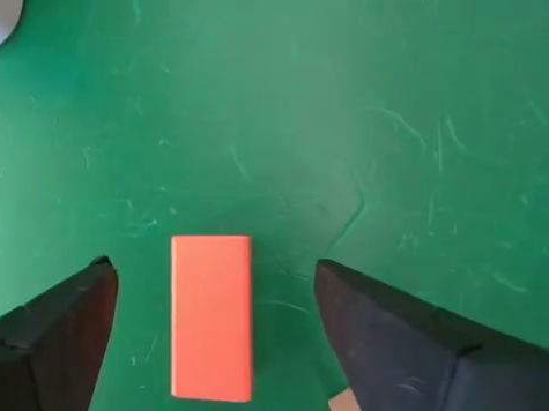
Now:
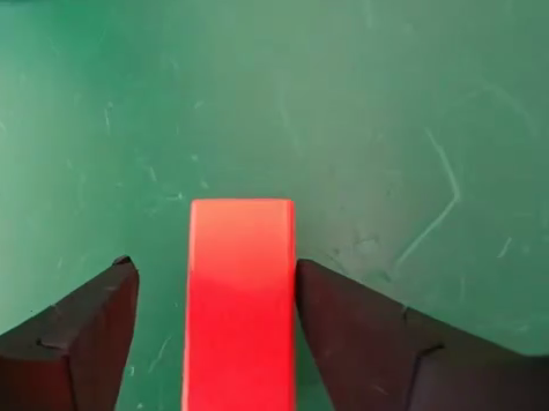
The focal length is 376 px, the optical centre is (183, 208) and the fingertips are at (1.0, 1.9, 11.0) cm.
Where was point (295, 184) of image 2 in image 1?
[248, 206]
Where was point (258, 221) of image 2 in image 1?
[224, 251]
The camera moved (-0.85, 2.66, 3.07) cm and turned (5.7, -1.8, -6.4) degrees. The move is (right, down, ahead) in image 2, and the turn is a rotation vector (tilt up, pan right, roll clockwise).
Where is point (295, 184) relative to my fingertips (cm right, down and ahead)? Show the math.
Match in image 1: (248, 206)
Lens distortion: small
With the camera's turn undone = (248, 206) rotated by (-5.7, 1.8, 6.4) degrees = (258, 252)
Parallax in y = 252 - 184 = 68 px
Pixels from centre = 252 - 208 = 44 px
Depth = (focal length * move down - pixels from centre * move ahead) / parallax = (376 * 2.66 - 44 * 3.07) / 68 = (1000.16 - 135.08) / 68 = 865.08 / 68 = 12.7 cm
Right of the camera = (x - centre x) * depth / focal length = (295 - 183) * 12.7 / 376 = 3.8 cm
Down from the camera = (y - centre y) * depth / focal length = (184 - 208) * 12.7 / 376 = -0.8 cm
From the fingertips = (right, down, depth) - fingertips = (3.8, -0.8, 12.7) - (1.0, 1.9, 11.0) = (2.8, -2.7, 1.7) cm
Would closing now pinch that exact spot? no
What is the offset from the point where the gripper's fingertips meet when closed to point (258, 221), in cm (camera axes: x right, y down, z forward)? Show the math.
Match in image 1: (224, 251)
Lens distortion: small
With the camera's turn undone = (224, 251) rotated by (-5.7, 1.8, 6.4) degrees = (230, 295)
Parallax in y = 295 - 221 = 74 px
Pixels from centre = 295 - 208 = 87 px
Depth = (focal length * move down - pixels from centre * move ahead) / parallax = (376 * 2.66 - 87 * 3.07) / 74 = (1000.16 - 267.09) / 74 = 733.07 / 74 = 9.9 cm
Right of the camera = (x - centre x) * depth / focal length = (258 - 183) * 9.9 / 376 = 2.0 cm
Down from the camera = (y - centre y) * depth / focal length = (221 - 208) * 9.9 / 376 = 0.3 cm
From the fingertips = (right, down, depth) - fingertips = (2.0, 0.3, 9.9) - (1.0, 1.9, 11.0) = (1.0, -1.6, -1.1) cm
Would closing now pinch that exact spot? no
